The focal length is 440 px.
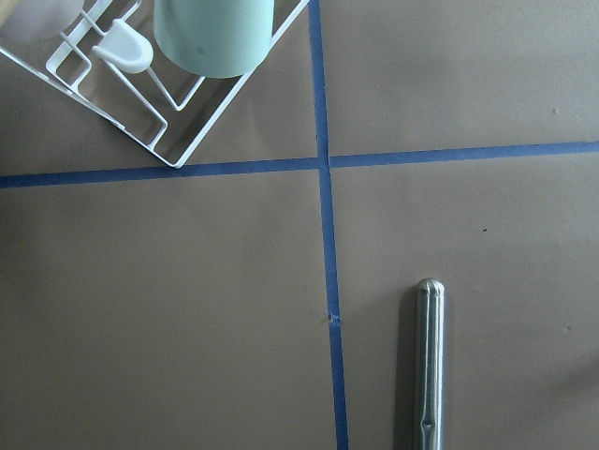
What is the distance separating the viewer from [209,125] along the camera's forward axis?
0.359 m

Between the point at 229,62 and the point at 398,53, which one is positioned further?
the point at 398,53

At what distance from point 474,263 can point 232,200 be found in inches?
8.42

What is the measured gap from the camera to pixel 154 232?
0.361 m

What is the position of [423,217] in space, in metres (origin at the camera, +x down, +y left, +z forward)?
(-0.009, -0.106, 0.373)

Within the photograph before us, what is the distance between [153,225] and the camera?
361 mm

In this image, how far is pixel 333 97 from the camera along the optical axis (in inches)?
14.48

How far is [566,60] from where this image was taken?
1.239 ft

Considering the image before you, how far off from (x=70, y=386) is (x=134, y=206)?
157 millimetres

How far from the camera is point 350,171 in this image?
1.211 ft

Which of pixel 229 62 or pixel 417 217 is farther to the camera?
pixel 417 217

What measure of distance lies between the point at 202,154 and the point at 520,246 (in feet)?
0.931

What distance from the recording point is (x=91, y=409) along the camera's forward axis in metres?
0.360

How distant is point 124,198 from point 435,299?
0.268m

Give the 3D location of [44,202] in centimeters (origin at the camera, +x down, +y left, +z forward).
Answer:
(-2.0, 20.9, 35.6)

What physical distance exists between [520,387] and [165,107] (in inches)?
15.22

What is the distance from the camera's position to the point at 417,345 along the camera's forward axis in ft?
1.196

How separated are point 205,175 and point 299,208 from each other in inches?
3.28

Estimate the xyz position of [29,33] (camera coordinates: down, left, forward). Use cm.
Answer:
(-12.1, 16.9, 27.0)

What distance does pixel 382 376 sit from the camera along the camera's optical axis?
37.2cm

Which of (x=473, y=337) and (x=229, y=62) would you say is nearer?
(x=229, y=62)
